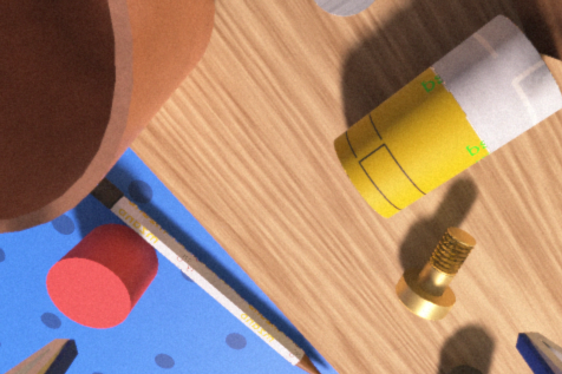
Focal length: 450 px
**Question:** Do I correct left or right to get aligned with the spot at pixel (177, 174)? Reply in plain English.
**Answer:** To bring the tool in line with the spot at pixel (177, 174), nudge it left.

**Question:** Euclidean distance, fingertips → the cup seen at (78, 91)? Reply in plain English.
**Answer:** From the fingertips, the distance to the cup seen at (78, 91) comes to 10.9 cm.

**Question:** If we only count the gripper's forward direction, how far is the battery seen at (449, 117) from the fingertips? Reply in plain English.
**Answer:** Ignoring sideways offset, the battery seen at (449, 117) is ahead of the fingertips along the gripper's pointing direction by 4.2 cm.

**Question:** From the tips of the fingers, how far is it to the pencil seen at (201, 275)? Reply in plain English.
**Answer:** Measured from the fingertips, the pencil seen at (201, 275) is 9.8 cm away.

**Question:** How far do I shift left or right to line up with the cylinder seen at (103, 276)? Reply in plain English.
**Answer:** Seen from the wrist camera, the cylinder seen at (103, 276) is offset from the fingertips by 7.5 cm left.

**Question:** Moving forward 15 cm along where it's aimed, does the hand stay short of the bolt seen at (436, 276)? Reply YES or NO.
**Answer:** NO

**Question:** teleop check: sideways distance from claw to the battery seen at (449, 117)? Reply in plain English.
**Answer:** Measured sideways from the fingers, the position of the battery seen at (449, 117) is 4.3 cm right.

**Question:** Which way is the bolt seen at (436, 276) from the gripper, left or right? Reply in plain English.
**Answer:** Horizontally, the bolt seen at (436, 276) is offset from the gripper to the right.

